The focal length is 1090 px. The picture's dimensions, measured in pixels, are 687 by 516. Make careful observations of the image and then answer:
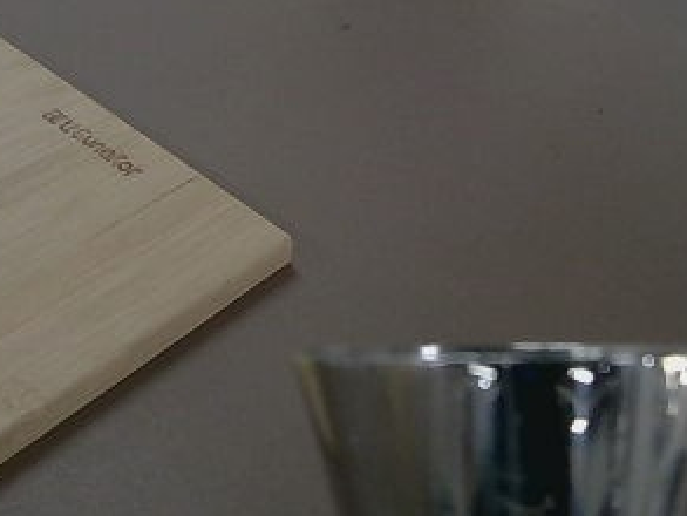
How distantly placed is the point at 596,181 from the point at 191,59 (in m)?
0.249

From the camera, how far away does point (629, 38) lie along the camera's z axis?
0.705 metres

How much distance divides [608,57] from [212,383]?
14.14 inches

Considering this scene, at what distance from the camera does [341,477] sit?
140mm

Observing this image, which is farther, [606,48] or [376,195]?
[606,48]

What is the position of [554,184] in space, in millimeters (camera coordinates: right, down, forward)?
(115, -40, 587)

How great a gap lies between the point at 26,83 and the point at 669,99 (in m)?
0.376

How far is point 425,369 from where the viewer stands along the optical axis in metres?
0.129

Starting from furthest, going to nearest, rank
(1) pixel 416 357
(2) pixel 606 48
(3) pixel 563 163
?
(2) pixel 606 48, (3) pixel 563 163, (1) pixel 416 357

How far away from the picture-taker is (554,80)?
0.661m

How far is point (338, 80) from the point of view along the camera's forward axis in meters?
0.644

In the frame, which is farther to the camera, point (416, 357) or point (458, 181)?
point (458, 181)

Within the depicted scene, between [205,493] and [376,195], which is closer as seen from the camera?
[205,493]

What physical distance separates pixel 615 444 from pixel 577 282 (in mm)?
415

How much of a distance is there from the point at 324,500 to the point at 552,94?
0.317 m

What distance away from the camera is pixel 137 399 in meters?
0.465

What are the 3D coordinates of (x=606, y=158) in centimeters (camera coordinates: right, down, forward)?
(14.9, -5.6, 60.8)

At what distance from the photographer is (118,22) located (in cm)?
67.2

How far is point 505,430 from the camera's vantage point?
0.127 metres

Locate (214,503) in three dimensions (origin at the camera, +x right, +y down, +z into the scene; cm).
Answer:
(-4.9, 9.3, 43.3)

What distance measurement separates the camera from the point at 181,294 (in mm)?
489

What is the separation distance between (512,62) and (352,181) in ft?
0.532

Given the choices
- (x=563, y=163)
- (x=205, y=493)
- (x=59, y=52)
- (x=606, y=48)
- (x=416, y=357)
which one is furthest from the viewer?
(x=606, y=48)
